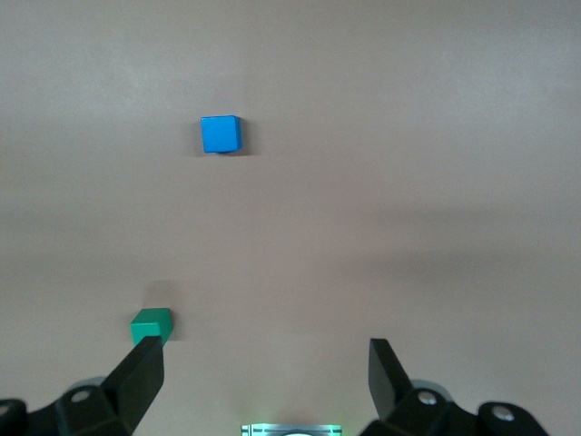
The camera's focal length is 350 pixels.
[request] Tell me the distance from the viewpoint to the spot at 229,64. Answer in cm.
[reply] The camera is 51.6 centimetres from the spot at 229,64.
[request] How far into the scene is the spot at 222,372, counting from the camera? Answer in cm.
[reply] The depth is 64.9 centimetres.
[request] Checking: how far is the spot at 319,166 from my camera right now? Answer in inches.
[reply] Estimated at 21.8 inches.
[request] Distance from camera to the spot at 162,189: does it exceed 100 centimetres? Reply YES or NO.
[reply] NO
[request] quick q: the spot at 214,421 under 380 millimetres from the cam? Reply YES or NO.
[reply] NO
